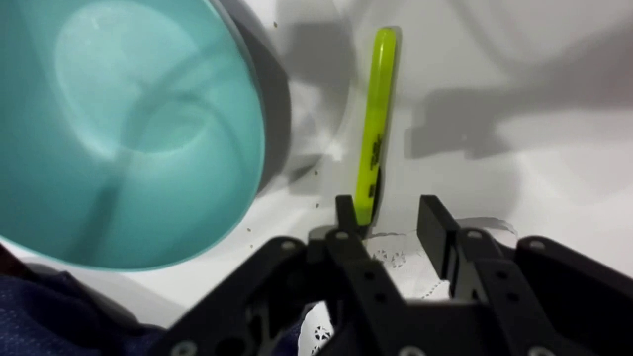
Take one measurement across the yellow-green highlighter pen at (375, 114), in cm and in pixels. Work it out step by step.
Actual size ≈ 13.0 cm
Opposite edges: (361, 226), (387, 27)
Size in pixels = √((387 - 361)² + (226 - 27)²) = 201 px
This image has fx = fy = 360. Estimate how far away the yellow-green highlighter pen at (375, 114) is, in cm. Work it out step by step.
Depth = focal length × actual size / size in pixels = 360 × 13.0 / 201 = 23.3 cm
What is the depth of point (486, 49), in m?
0.208
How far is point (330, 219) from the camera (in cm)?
26.8
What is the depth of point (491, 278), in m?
0.096
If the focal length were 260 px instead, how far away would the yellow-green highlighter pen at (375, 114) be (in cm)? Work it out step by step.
Depth = focal length × actual size / size in pixels = 260 × 13.0 / 201 = 16.8 cm
